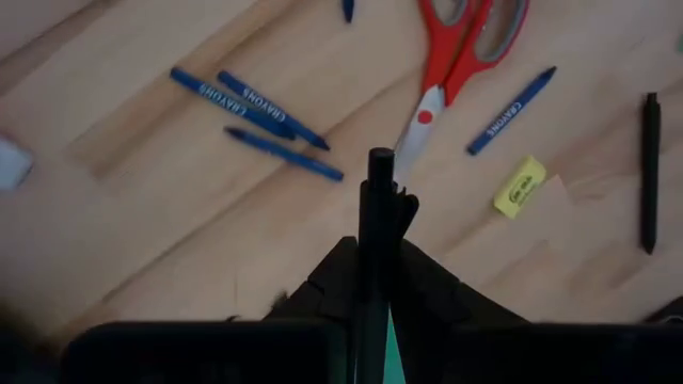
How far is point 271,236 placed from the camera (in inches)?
10.18

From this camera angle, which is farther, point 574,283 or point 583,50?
point 574,283

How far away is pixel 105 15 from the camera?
20.4cm

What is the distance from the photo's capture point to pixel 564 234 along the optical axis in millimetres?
301

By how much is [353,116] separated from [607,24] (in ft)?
0.667

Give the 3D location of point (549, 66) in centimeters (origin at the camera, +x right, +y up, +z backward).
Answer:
(15.4, 9.6, -25.7)

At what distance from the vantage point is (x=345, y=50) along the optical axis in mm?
232

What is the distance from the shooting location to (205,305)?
26.5 centimetres

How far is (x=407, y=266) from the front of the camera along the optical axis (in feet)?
0.270

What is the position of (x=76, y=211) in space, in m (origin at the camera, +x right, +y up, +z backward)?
(-0.181, -0.011, -0.231)

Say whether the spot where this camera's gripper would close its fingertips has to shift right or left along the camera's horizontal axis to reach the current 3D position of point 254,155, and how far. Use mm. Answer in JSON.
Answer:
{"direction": "left", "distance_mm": 72}

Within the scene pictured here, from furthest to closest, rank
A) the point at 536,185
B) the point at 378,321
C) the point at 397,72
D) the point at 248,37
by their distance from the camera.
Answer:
the point at 536,185 > the point at 397,72 > the point at 248,37 > the point at 378,321

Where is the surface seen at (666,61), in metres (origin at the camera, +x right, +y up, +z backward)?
(0.254, 0.105, -0.270)

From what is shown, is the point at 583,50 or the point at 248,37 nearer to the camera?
the point at 248,37

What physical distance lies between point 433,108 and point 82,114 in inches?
9.14

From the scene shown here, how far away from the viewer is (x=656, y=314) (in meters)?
0.344

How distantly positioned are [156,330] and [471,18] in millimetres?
263

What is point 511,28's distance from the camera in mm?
239

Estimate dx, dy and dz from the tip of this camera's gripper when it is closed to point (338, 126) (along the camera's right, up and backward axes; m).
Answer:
(-0.014, 0.068, -0.135)

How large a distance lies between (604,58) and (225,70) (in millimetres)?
280

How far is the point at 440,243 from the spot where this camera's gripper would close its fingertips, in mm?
189

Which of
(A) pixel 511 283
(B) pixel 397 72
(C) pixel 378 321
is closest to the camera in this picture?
(C) pixel 378 321

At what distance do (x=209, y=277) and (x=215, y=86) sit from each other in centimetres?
13.8

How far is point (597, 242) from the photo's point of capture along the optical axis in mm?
309

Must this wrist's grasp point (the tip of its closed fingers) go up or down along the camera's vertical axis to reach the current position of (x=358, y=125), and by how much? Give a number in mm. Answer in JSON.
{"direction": "up", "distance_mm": 69}

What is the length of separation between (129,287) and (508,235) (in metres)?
0.302

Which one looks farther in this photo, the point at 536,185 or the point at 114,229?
the point at 536,185
